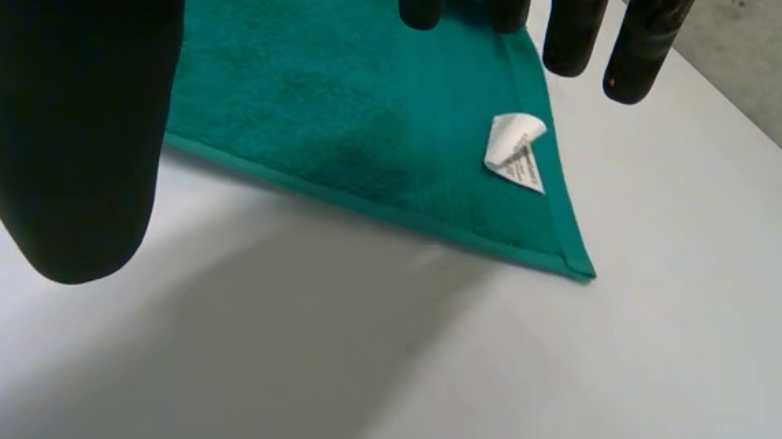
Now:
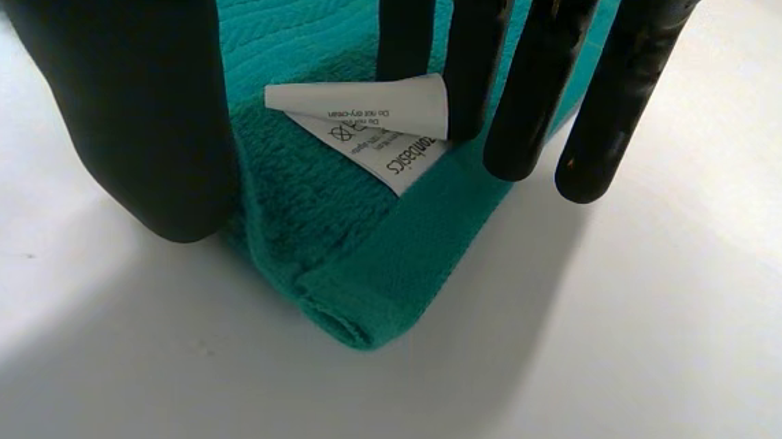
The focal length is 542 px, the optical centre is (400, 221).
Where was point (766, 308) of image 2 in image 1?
out of view
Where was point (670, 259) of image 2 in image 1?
out of view
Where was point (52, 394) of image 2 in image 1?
out of view
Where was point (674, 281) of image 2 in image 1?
out of view
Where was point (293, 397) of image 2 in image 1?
out of view
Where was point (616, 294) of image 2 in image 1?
out of view
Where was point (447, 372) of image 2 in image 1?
out of view
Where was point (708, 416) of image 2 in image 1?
out of view
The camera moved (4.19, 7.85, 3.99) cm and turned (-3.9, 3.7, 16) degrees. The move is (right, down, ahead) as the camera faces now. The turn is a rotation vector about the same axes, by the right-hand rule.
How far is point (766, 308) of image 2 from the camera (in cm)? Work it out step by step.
Same point in image 1: out of view, so can't triangulate
Depth ≈ 19.5 cm
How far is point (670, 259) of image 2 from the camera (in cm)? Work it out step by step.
Same point in image 1: out of view, so can't triangulate
Depth ≈ 19.2 cm
